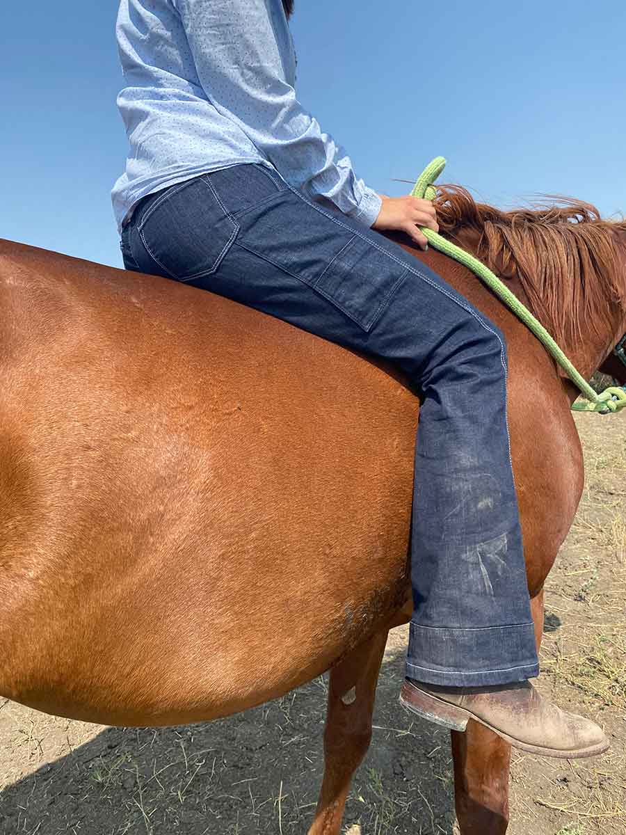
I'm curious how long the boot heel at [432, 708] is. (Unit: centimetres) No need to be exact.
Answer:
Approx. 9 centimetres.
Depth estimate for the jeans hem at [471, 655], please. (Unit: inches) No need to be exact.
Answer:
Approx. 35 inches.
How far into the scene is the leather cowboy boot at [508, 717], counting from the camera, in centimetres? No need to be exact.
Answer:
Approx. 91 centimetres.
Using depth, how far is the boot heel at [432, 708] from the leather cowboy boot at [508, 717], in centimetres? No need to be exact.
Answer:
Approx. 9 centimetres.
